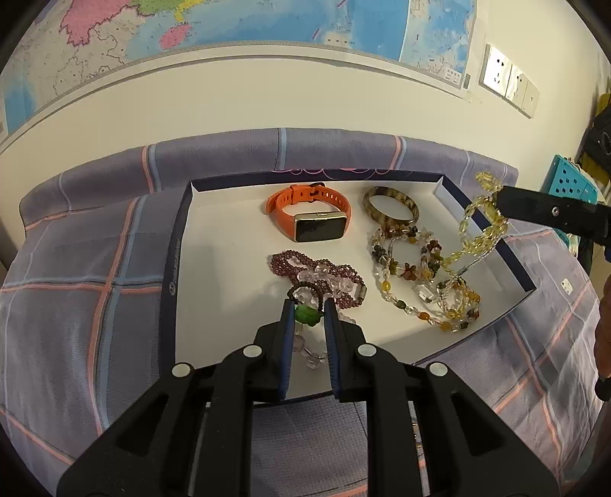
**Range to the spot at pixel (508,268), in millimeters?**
176

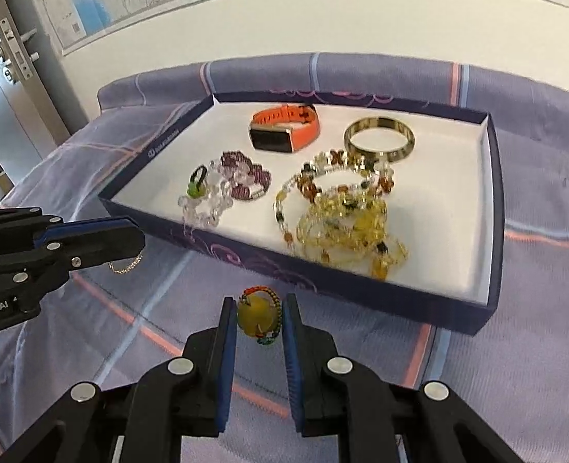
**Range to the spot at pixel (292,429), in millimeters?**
130

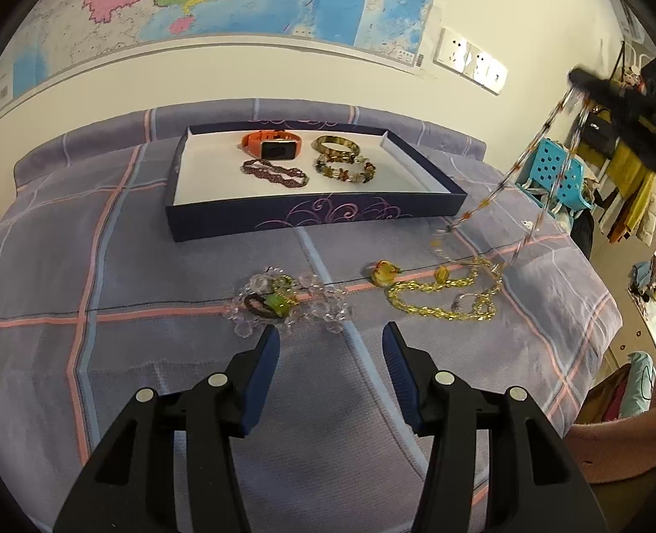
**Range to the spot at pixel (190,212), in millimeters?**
156

